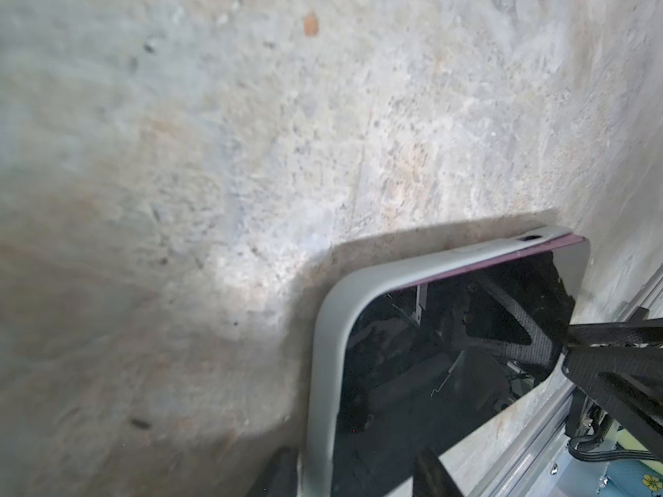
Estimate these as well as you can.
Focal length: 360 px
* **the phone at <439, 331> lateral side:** right
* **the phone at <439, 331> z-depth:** 0.10 metres
